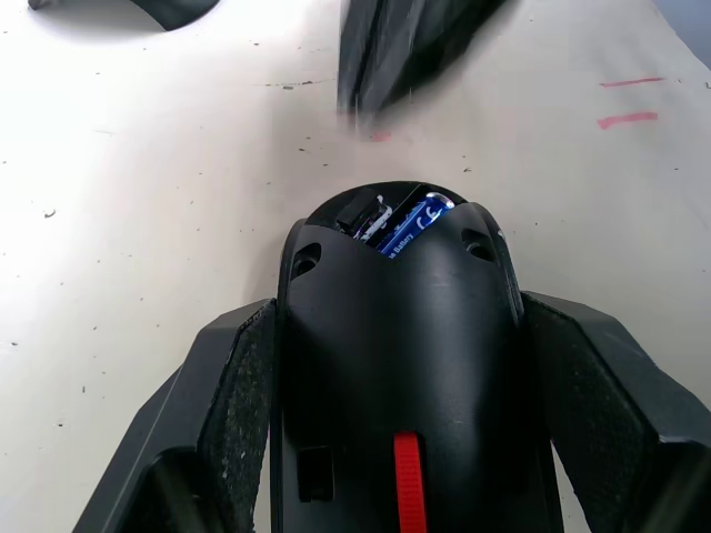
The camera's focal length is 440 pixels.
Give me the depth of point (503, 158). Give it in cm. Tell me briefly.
Estimated at 14.7 cm.
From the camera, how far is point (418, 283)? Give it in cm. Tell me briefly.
9.0 cm.
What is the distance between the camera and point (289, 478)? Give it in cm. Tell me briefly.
Estimated at 7.9 cm.
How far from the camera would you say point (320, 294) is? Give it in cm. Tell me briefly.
Depth: 9.5 cm.
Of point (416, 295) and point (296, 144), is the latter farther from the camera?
yep
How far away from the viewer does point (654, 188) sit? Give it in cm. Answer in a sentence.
The camera is 13.5 cm from point (654, 188).
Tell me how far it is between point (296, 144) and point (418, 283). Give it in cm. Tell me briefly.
Roughly 9.0 cm.
